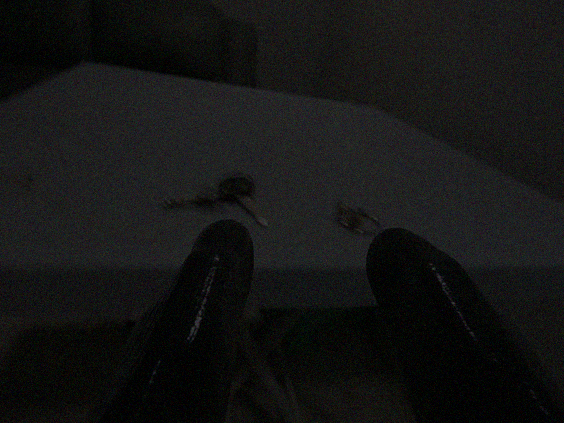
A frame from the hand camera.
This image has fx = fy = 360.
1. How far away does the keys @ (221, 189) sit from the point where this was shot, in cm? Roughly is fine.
35
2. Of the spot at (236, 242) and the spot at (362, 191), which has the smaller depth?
spot at (236, 242)
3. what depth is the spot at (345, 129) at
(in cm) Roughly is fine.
76
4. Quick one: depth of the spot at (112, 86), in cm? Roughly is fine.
69
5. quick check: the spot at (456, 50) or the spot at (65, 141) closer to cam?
spot at (65, 141)
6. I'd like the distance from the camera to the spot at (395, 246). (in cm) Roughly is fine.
9
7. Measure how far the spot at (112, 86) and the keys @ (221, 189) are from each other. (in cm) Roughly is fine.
49
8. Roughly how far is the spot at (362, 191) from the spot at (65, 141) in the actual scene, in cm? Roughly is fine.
34
